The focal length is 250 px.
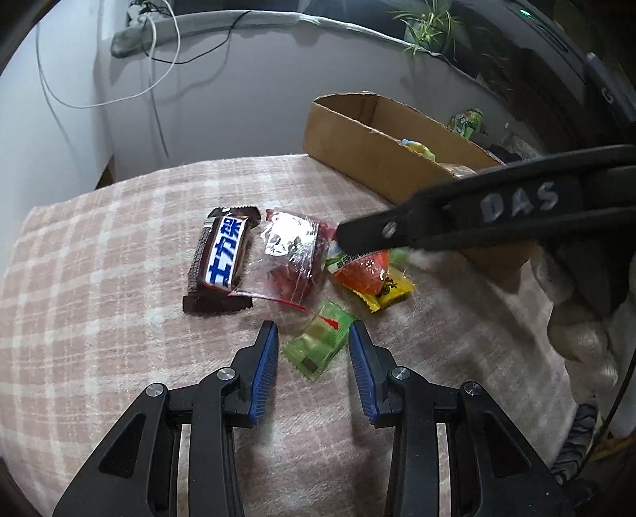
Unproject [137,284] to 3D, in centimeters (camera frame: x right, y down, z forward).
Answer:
(-11.2, 1.3, 12.6)

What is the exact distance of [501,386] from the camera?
4.80 inches

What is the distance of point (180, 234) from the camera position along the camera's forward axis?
0.154m

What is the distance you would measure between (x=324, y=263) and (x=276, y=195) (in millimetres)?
87

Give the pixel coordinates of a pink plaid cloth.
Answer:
(99,278)

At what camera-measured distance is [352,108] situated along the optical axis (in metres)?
0.267

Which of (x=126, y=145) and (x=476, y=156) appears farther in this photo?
(x=126, y=145)

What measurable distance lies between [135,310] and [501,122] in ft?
4.529

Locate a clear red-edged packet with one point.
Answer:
[292,259]

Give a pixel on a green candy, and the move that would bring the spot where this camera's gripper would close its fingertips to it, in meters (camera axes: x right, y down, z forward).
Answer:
(318,344), offset (0.003, 0.008, -0.004)

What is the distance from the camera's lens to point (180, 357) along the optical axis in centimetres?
10.8

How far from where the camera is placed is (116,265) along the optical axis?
0.129 meters

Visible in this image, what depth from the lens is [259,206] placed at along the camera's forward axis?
184 mm

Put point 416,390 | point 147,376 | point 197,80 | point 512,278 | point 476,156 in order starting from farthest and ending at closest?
point 197,80 → point 476,156 → point 512,278 → point 147,376 → point 416,390

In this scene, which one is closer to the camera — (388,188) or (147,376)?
(147,376)

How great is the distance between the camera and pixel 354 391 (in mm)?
115

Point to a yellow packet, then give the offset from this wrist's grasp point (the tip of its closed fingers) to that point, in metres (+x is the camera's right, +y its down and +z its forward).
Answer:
(392,292), offset (0.050, -0.017, 0.017)

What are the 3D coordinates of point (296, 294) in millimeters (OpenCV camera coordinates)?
(-9, 16, 126)

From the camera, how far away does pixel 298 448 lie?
0.092m

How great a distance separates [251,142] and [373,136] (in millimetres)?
507

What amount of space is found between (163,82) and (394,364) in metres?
0.634
